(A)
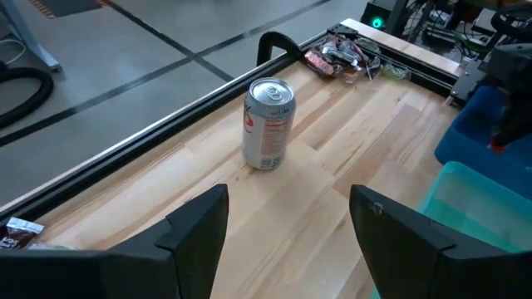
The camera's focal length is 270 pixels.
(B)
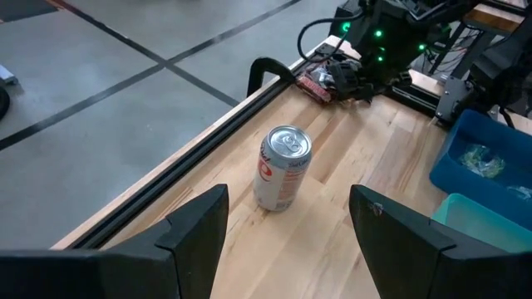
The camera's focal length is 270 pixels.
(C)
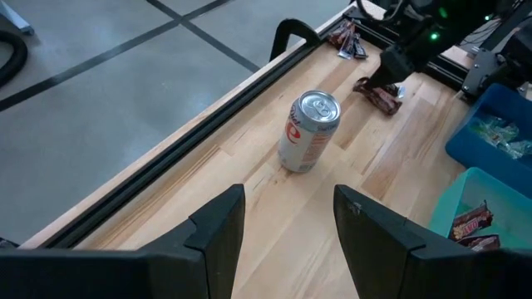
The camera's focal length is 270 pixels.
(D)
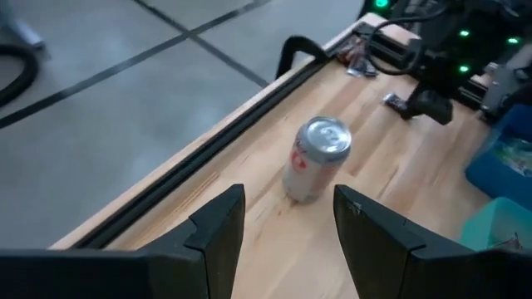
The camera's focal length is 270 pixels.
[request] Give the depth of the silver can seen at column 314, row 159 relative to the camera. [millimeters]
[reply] 303 millimetres
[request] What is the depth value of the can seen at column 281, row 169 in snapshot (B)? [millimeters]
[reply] 322 millimetres
